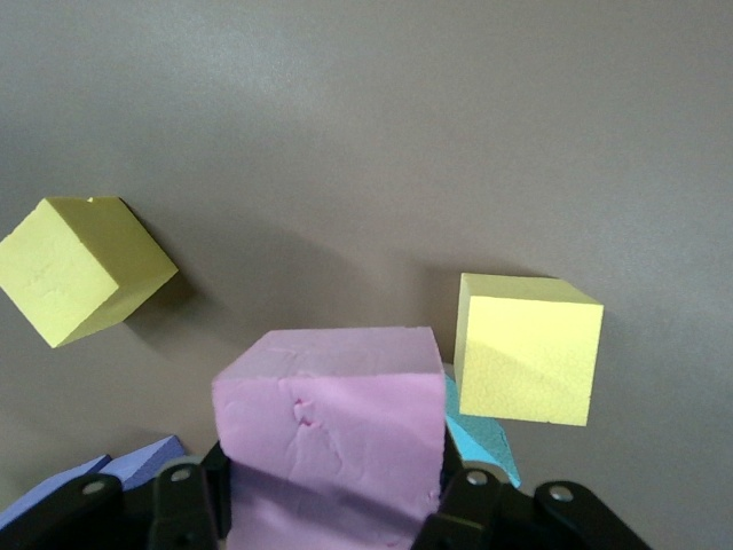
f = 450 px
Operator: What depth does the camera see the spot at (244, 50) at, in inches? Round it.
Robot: 10
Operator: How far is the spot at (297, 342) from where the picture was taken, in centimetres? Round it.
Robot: 14
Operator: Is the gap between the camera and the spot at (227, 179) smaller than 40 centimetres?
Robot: yes
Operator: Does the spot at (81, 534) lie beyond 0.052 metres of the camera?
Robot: yes
